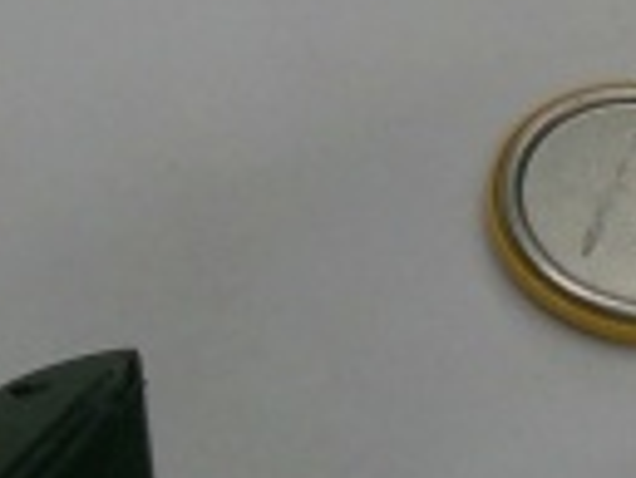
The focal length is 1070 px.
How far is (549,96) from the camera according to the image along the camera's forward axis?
16.2 cm

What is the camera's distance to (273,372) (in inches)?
5.44

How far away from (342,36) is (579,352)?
6.7 centimetres

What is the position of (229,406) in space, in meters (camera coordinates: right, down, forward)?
(-0.011, 0.021, 0.136)

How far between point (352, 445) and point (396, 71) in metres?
0.064

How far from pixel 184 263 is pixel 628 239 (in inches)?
2.39

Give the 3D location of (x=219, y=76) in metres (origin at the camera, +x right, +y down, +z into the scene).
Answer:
(-0.014, -0.024, 0.171)

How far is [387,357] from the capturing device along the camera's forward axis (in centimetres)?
13.8

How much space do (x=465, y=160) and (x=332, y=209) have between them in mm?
21

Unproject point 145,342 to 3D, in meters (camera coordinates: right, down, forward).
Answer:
(-0.022, 0.014, 0.143)

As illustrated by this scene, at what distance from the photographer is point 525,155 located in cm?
15.1

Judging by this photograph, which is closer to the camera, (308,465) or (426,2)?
(308,465)

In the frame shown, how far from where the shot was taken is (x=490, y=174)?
0.496ft

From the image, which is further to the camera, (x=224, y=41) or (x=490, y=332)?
(x=224, y=41)

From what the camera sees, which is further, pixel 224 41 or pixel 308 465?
pixel 224 41

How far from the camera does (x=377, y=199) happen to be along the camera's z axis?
15.3 centimetres

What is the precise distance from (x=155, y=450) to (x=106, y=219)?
0.037 m

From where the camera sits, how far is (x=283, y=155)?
160mm

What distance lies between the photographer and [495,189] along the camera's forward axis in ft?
0.487

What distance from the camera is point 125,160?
0.532ft
